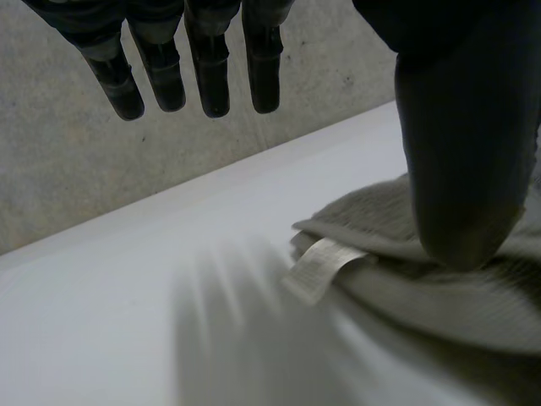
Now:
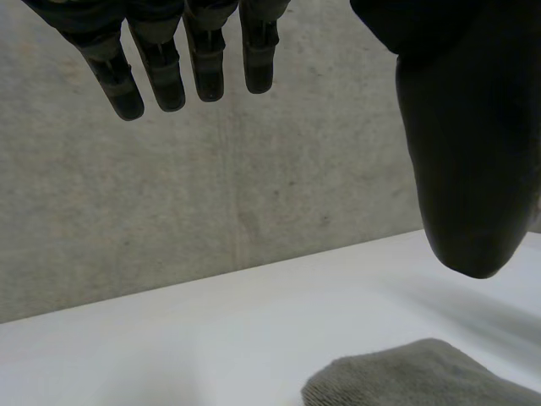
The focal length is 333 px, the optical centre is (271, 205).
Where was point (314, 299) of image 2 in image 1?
[348, 153]
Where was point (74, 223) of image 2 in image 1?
[87, 126]
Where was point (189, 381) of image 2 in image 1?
[229, 236]
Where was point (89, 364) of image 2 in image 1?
[133, 244]
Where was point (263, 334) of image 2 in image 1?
[298, 190]
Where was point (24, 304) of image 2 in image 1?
[66, 214]
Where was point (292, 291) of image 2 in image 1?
[322, 153]
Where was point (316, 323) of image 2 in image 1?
[353, 171]
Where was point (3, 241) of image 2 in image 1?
[25, 156]
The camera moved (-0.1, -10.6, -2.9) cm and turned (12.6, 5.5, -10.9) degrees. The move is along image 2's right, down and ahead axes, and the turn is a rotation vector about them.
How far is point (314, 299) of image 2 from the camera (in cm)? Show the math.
In image 1: (348, 153)
Lens distortion: small
Without the rotation = (348, 153) rotated by (-12.6, -5.5, 10.9) degrees = (316, 239)
Shift in y = 239 - 299 = -60 px
Pixels from centre = 239 - 205 = 34 px
Depth = (focal length · move down - pixels from centre · move ahead) / shift = (333 · (-10.6) - 34 · (-2.9)) / (-60) = (-3529.8 - (-98.6)) / (-60) = -3431.2 / (-60) = 57.2 cm
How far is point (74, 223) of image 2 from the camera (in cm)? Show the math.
In image 1: (87, 126)
Lens distortion: small
Without the rotation = (87, 126) rotated by (-12.6, -5.5, 10.9) degrees = (63, 161)
Shift in y = 161 - 223 = -62 px
Pixels from centre = 161 - 205 = -44 px
Depth = (focal length · move down - pixels from centre · move ahead) / shift = (333 · (-10.6) - (-44) · (-2.9)) / (-62) = (-3529.8 - 127.6) / (-62) = -3657.4 / (-62) = 59.0 cm
